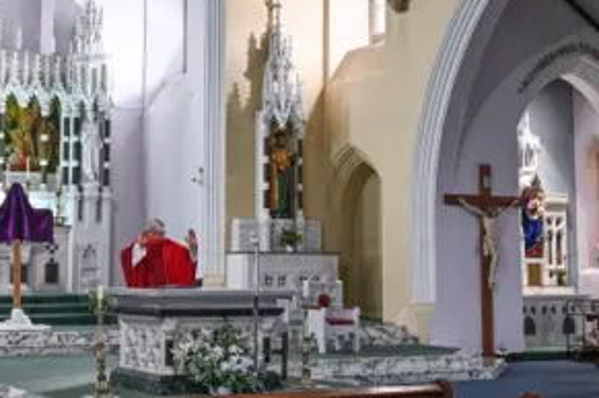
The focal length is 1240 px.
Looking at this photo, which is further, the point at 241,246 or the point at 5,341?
the point at 241,246

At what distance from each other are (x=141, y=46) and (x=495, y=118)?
22.0 feet

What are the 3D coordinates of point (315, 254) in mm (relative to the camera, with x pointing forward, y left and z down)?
(16422, -212, 724)

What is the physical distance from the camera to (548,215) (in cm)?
2006

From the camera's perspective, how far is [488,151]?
1636 cm

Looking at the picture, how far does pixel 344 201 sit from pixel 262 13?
2.86 metres

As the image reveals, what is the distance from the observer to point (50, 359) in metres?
13.4

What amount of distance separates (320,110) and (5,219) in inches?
189

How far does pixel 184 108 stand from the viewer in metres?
18.7

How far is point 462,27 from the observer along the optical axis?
48.8 feet

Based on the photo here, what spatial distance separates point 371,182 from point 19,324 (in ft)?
18.0

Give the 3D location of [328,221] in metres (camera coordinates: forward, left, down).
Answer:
(17.36, -0.40, 0.31)

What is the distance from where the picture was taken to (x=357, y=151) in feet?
55.5

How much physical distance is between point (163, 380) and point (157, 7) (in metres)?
11.6

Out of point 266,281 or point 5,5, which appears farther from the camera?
point 5,5

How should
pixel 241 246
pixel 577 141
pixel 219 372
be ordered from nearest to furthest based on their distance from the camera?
pixel 219 372 < pixel 241 246 < pixel 577 141

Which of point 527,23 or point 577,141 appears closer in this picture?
point 527,23

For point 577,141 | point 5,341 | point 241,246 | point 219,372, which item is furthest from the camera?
point 577,141

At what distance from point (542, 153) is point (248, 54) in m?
5.92

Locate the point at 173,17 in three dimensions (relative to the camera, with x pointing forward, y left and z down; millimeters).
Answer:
(20245, 2066, -2980)

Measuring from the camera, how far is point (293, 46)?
17.4 m

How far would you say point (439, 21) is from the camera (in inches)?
598

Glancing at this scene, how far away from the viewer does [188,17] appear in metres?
18.4
